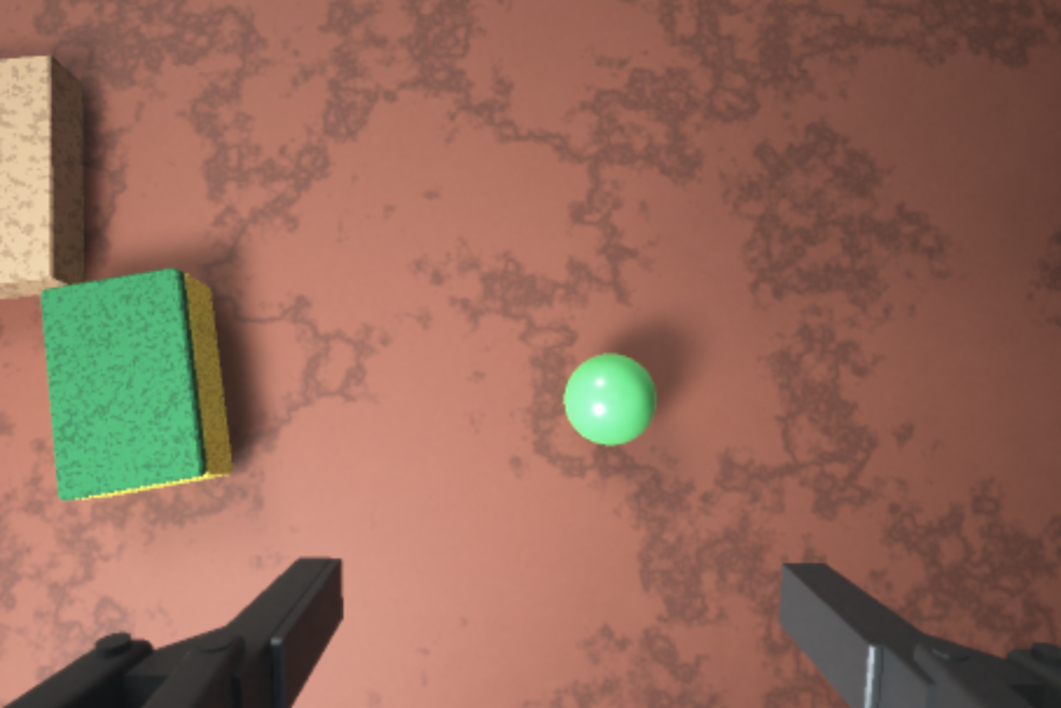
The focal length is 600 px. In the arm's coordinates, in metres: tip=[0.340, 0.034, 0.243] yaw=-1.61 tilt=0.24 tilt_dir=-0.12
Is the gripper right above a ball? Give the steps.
Ball: at (611, 398)
Where the gripper would land: (530, 519)
Gap right in the image ≈ 0.031 m
Gap up in the image ≈ 0.053 m
Image right, in the arm's axes = (cos(yaw), sin(yaw)) = (cos(-1.61), sin(-1.61)) = (-0.039, -0.999)
Image up, in the arm's axes = (-sin(yaw), cos(yaw)) = (0.999, -0.039)
Move = gap right × image right + gap up × image up = 0.031 × (-0.039, -0.999) + 0.053 × (0.999, -0.039) = (0.052, -0.033) m
Target = tip + move = (0.340, 0.034) + (0.052, -0.033) = (0.392, 0.001) m
Distance to move = √(0.052² + (-0.033)²) = 0.062 m
Lined up (within 0.02 m)? 0.062 ≥ 0.02, so no
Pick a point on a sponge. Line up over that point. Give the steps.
Sponge: at (134, 384)
Where the gripper would land: (530, 519)
Gap right in the image ≈ -0.166 m
Gap up in the image ≈ 0.057 m
Image right, in the arm's axes = (cos(yaw), sin(yaw)) = (cos(-1.61), sin(-1.61)) = (-0.039, -0.999)
Image up, in the arm's axes = (-sin(yaw), cos(yaw)) = (0.999, -0.039)
Move = gap right × image right + gap up × image up = -0.166 × (-0.039, -0.999) + 0.057 × (0.999, -0.039) = (0.063, 0.164) m
Target = tip + move = (0.340, 0.034) + (0.063, 0.164) = (0.403, 0.198) m
Distance to move = √(0.063² + 0.164²) = 0.176 m
Lined up before the move (within 0.02 m)? 0.176 ≥ 0.02, so no
